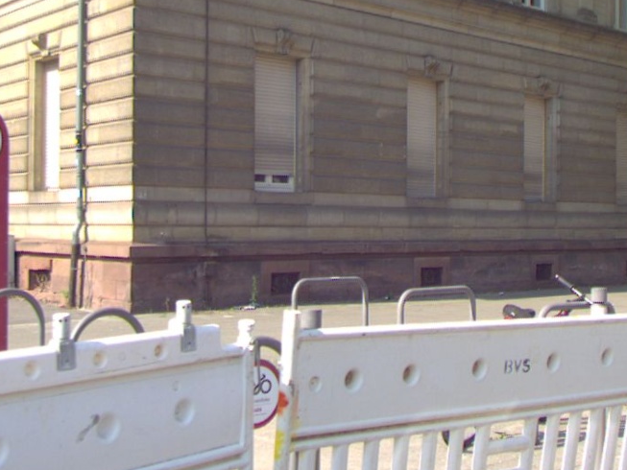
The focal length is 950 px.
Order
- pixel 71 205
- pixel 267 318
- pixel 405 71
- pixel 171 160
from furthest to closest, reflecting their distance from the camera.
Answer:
pixel 405 71
pixel 71 205
pixel 171 160
pixel 267 318

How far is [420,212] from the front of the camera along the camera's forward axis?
56.0 feet

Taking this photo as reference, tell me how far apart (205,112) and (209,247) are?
192 cm

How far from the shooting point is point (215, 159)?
1409 centimetres

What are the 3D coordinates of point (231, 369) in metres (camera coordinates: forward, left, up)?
(8.46, 0.72, -1.15)

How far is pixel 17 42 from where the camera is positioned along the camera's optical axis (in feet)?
52.4

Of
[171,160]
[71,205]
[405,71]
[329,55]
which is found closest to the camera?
[171,160]

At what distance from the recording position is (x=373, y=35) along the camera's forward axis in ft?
53.2

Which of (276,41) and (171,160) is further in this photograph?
(276,41)

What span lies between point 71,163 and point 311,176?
3.80 meters

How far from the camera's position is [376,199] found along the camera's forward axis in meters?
16.4

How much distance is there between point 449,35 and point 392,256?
13.6 ft

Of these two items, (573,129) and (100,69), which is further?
(573,129)

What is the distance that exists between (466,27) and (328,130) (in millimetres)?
4010

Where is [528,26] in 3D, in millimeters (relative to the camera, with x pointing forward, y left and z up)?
(19149, -4287, 4016)

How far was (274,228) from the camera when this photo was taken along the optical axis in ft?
48.7

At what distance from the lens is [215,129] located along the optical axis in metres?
14.1

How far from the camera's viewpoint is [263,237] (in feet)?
48.1

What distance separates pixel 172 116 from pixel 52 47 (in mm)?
2883

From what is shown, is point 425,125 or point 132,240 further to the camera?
point 425,125

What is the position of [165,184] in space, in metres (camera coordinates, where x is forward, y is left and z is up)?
(13.57, 2.12, 0.70)

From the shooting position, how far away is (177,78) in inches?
537

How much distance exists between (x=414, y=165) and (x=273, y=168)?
3.32 meters
